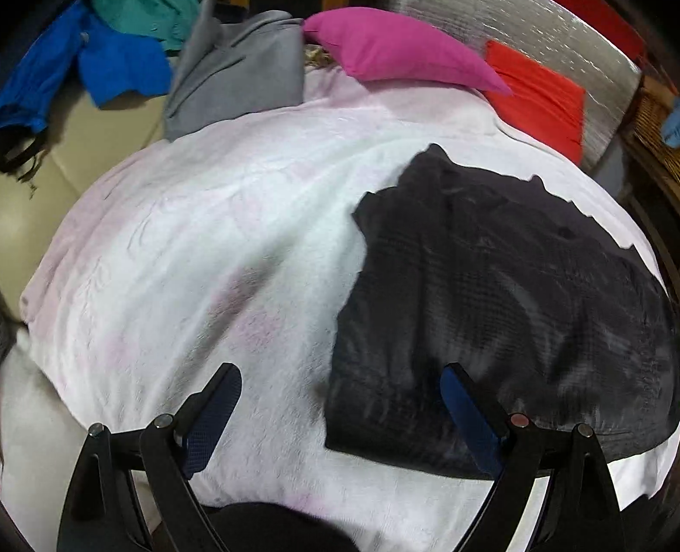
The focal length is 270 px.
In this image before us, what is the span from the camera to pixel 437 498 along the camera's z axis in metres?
0.112

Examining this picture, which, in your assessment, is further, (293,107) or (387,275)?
(293,107)

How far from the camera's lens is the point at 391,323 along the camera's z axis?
0.121 m

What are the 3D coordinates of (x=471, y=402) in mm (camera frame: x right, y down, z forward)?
(45, 43, 75)

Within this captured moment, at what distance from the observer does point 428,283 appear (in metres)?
0.134

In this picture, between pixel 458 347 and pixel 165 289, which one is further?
pixel 165 289

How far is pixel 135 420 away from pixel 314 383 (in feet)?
0.441

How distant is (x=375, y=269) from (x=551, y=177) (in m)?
0.527

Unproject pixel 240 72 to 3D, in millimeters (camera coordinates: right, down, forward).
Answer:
(-183, -385, 364)

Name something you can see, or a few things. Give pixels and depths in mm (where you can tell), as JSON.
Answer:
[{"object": "magenta pillow", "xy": [394, 49]}, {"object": "silvery quilted sheet", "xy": [554, 36]}, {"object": "teal cloth", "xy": [153, 14]}, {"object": "grey cloth", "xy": [239, 75], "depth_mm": 364}, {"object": "white blanket", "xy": [209, 255], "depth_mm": 203}, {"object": "orange cloth", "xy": [537, 100]}]

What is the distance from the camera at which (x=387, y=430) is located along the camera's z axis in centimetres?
10.2

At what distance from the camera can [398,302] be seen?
12.6cm

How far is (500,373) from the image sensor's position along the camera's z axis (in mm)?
111

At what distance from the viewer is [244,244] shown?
0.211 metres

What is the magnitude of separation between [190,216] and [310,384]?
198 mm

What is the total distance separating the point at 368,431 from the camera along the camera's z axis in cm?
10.4

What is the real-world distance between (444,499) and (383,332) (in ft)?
0.397
